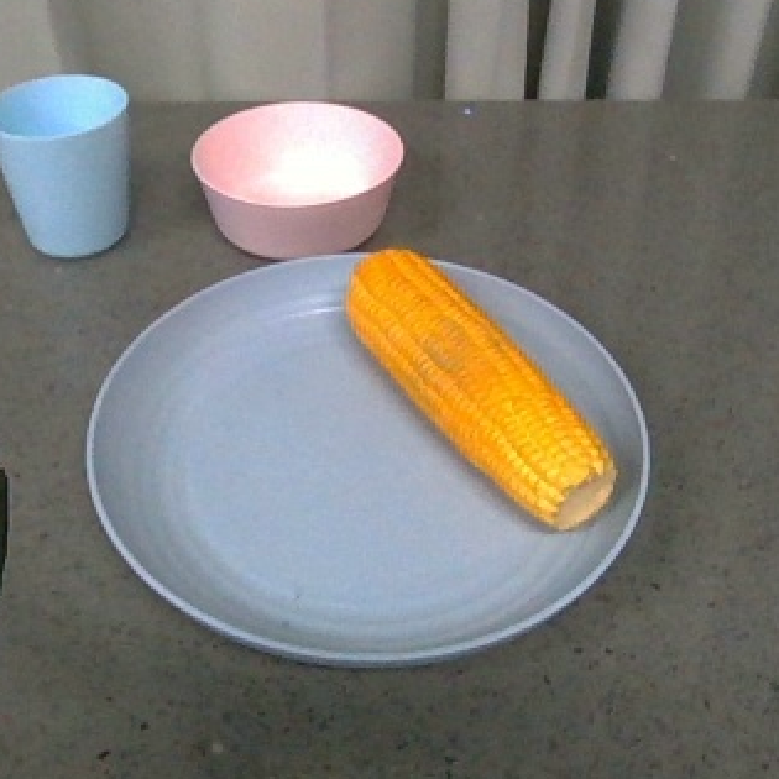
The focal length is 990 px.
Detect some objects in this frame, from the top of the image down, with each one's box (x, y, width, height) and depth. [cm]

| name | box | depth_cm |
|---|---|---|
| pink bowl | [190, 101, 213, 159] | 61.7 |
| yellow corn cob | [346, 250, 270, 279] | 40.0 |
| gray plate | [87, 255, 563, 413] | 41.9 |

